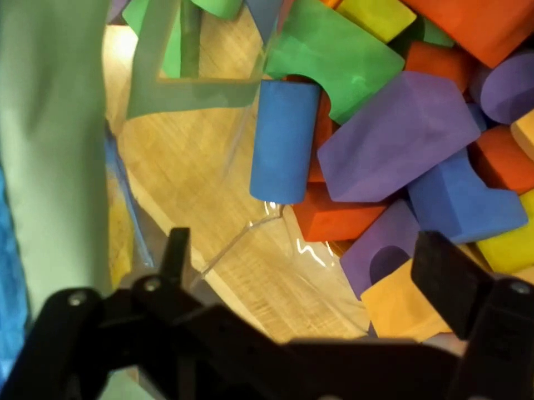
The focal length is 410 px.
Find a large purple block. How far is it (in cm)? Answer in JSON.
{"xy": [384, 248], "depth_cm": 28.7}
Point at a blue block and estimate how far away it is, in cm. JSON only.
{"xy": [473, 211], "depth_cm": 21.4}
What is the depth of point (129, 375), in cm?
18.8
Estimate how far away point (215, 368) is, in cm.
8.4
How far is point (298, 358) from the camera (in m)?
0.083
